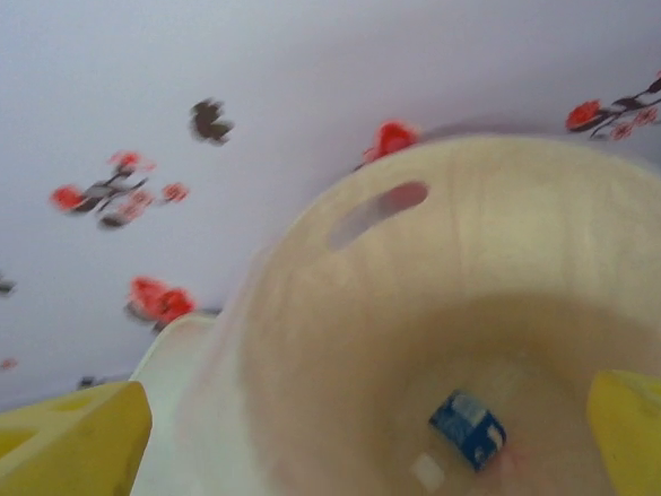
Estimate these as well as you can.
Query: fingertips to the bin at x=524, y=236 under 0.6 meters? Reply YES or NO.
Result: YES
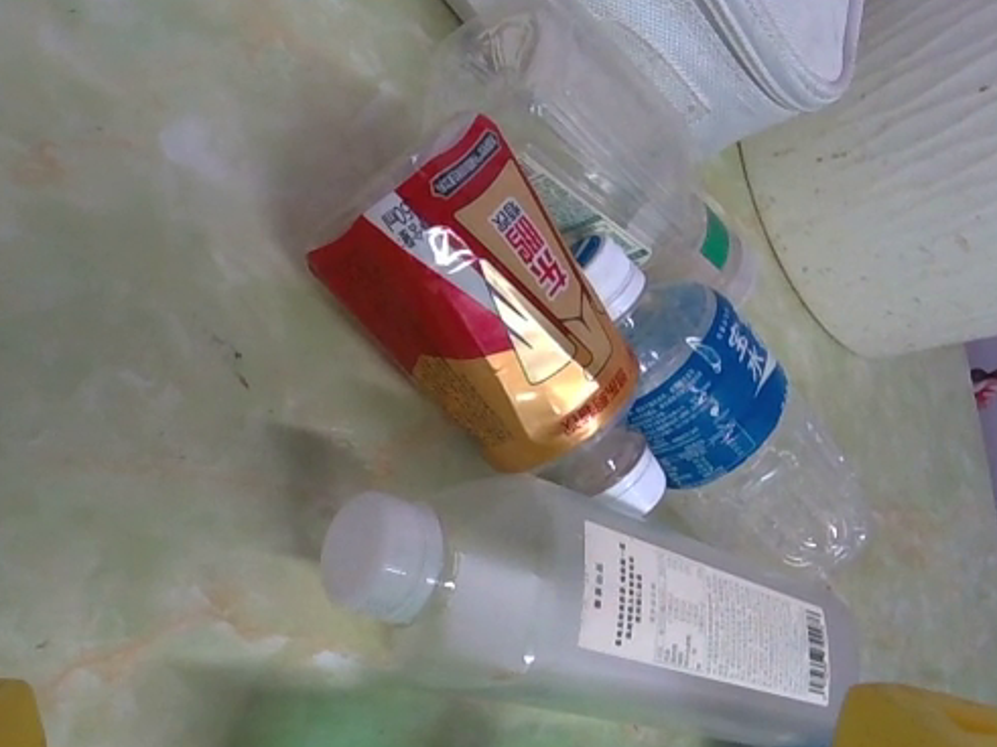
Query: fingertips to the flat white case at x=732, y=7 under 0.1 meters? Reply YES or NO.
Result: NO
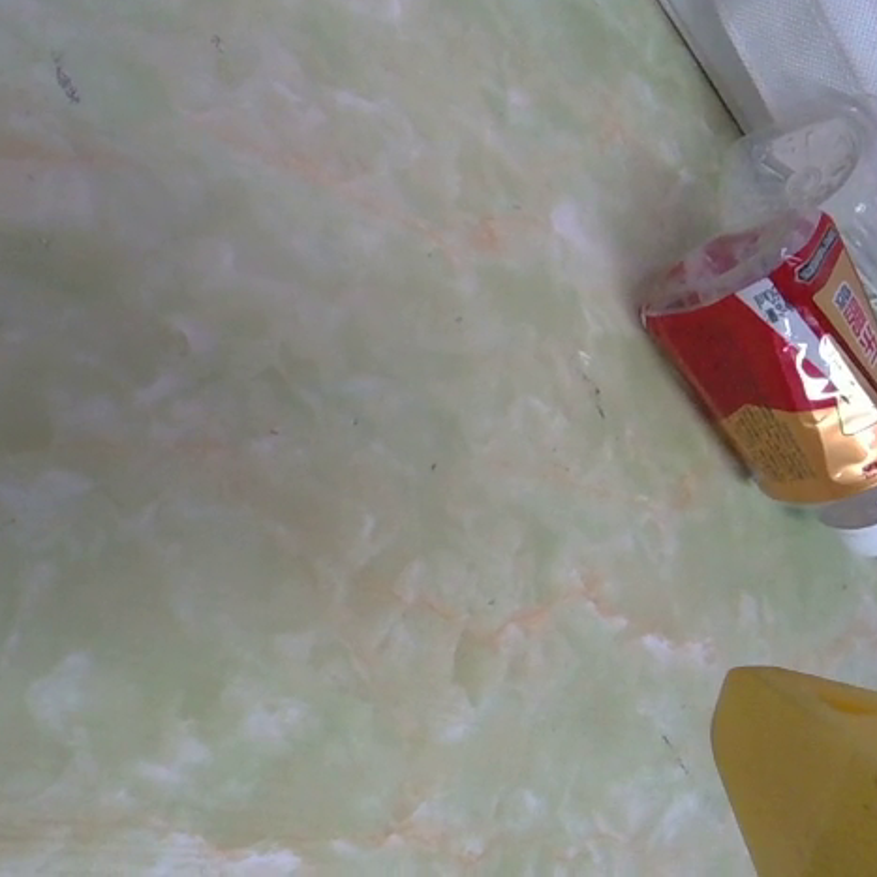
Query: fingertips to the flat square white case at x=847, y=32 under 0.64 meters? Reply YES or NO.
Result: YES
